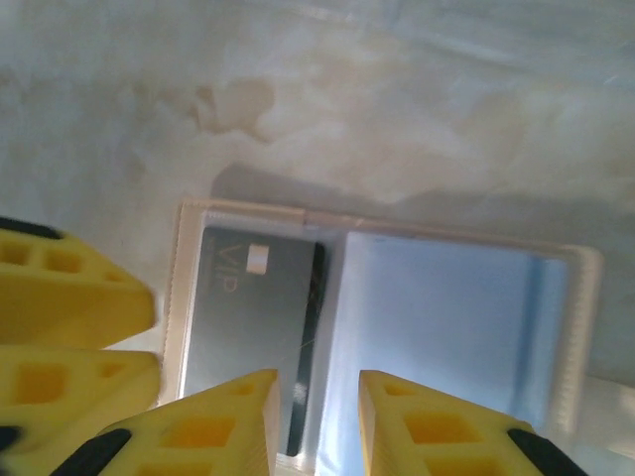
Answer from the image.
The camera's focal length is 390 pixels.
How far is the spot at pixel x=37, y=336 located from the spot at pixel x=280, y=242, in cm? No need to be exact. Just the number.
9
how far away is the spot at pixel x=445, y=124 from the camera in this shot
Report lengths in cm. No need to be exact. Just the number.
14
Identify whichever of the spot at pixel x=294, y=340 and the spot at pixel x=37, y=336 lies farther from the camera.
spot at pixel x=294, y=340
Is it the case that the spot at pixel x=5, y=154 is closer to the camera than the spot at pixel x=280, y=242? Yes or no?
No
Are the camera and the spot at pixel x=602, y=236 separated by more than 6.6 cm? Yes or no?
Yes
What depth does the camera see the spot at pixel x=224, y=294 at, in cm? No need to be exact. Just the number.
16
